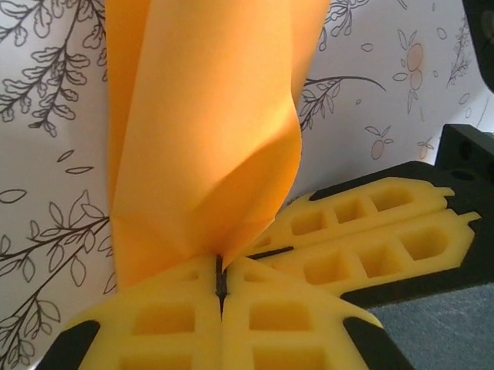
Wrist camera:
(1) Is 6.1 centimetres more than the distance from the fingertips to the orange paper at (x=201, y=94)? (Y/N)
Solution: Y
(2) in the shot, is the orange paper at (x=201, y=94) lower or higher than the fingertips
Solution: higher
